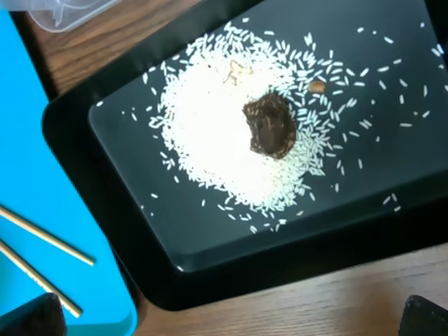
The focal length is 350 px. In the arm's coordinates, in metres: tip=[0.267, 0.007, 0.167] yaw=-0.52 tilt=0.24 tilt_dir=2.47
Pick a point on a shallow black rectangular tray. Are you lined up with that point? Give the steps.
Shallow black rectangular tray: pixel (428, 197)
Where the gripper would land: (288, 148)
Error right in the image ≈ 0.098 m
Error up in the image ≈ -0.032 m
Image right, in the arm's axes = (cos(yaw), sin(yaw)) = (cos(-0.52), sin(-0.52)) = (0.868, -0.497)
Image up, in the arm's axes = (-sin(yaw), cos(yaw)) = (0.497, 0.868)
Move = error right × image right + error up × image up = 0.098 × (0.868, -0.497) + (-0.032) × (0.497, 0.868) = (0.069, -0.076) m
Goal = tip + move = (0.267, 0.007) + (0.069, -0.076) = (0.336, -0.069) m
Distance to move = √(0.069² + (-0.076)²) = 0.103 m
Lined up (within 0.02 m)? 0.103 ≥ 0.02, so no
